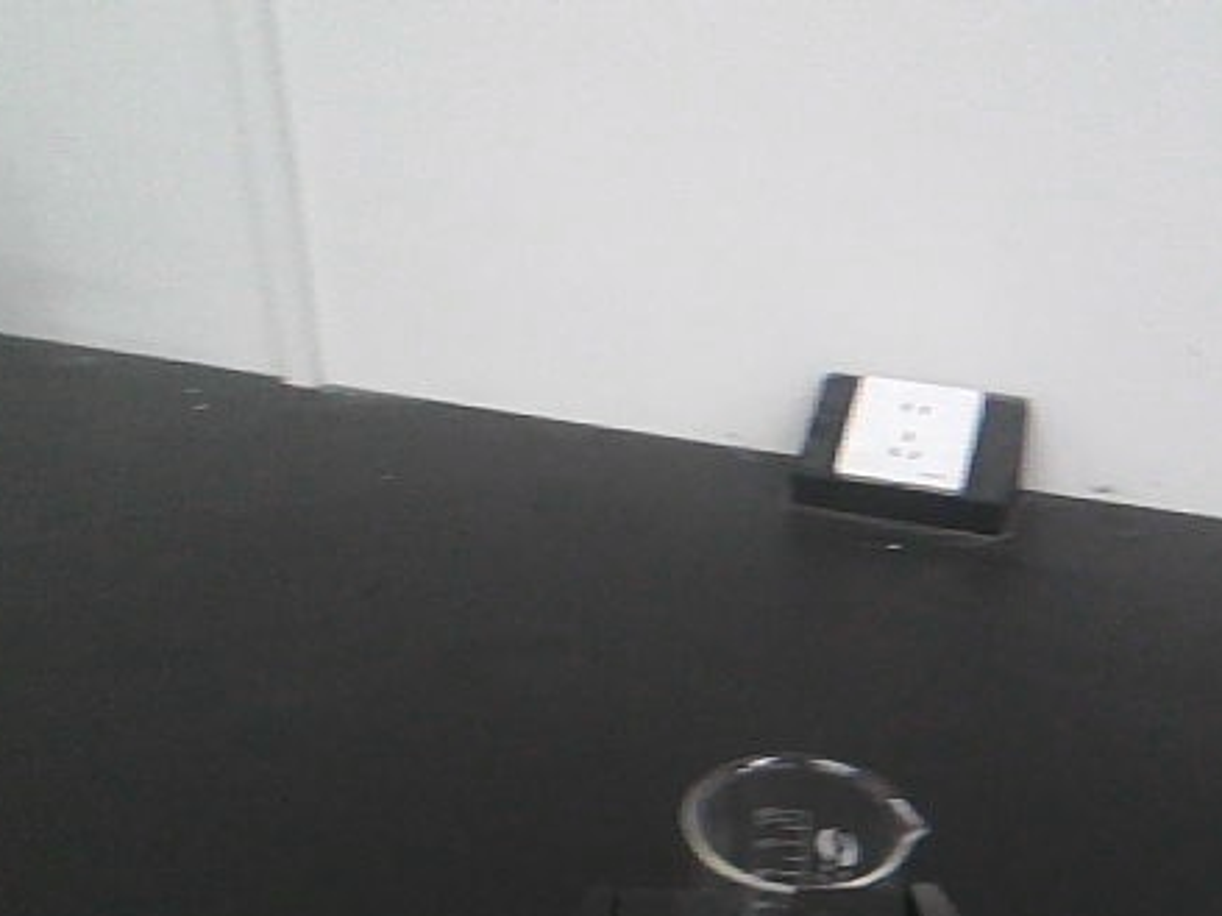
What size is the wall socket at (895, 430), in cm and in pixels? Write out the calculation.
Real size ≈ 8.6 cm
Edge pixels: (848, 423), (974, 444)
Apparent size = √((974 - 848)² + (444 - 423)²) = 128 px
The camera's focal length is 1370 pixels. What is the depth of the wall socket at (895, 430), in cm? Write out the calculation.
Distance = focal length × real size / apparent size = 1370 × 8.6 / 128 = 92.0 cm
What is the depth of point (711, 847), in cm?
47.6
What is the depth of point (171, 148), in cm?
103.3
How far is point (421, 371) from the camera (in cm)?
106.1
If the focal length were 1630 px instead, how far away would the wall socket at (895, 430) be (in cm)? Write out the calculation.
Distance = focal length × real size / apparent size = 1630 × 8.6 / 128 = 109.5 cm
